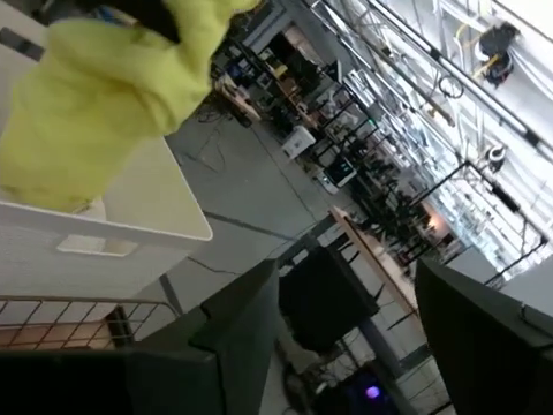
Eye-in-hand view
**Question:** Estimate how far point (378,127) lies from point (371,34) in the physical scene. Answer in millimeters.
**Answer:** 1468 millimeters

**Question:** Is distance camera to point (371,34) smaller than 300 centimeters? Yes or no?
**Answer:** No

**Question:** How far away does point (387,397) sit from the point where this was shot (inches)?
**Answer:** 83.0 inches

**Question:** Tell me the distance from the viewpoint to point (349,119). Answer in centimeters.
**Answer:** 583.2 centimeters

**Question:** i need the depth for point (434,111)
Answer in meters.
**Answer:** 5.367 meters

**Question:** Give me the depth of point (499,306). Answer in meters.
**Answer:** 0.069 meters

